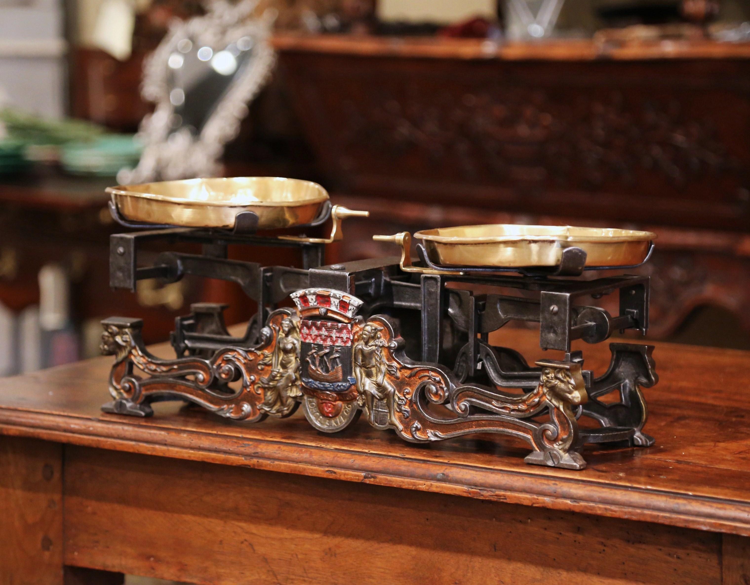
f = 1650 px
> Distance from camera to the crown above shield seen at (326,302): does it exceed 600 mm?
Yep.
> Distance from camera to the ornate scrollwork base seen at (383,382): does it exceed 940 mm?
Yep.
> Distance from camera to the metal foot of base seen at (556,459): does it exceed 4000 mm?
Nope.
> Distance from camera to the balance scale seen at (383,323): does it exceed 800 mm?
Yep.
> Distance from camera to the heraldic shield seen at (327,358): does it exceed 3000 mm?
Nope.
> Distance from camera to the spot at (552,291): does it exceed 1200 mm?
Yep.
